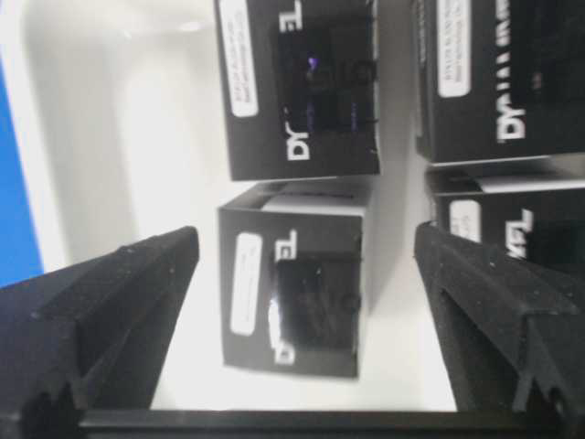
The distance from the camera to the spot at <366, 347> is 25.2 cm.
The distance from the camera to the spot at <240, 64> is 17.7 cm.
The distance from the camera to the spot at <216, 90> is 23.4 cm.
The distance from the camera to the spot at <249, 314> is 19.4 cm.
The distance from the camera to the spot at <151, 298> is 12.2 cm.
